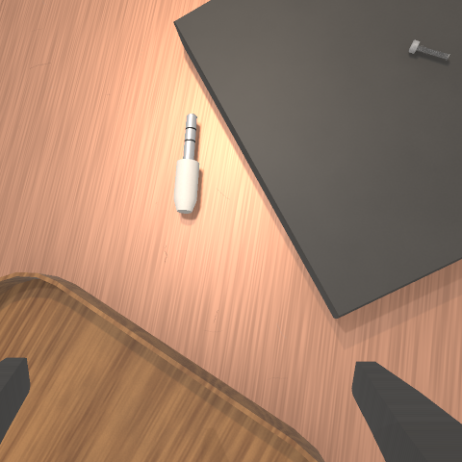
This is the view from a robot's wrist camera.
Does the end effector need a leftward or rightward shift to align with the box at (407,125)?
right
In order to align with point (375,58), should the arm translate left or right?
right
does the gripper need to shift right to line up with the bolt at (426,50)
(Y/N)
Y
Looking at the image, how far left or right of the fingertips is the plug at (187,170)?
0.4 cm to the left
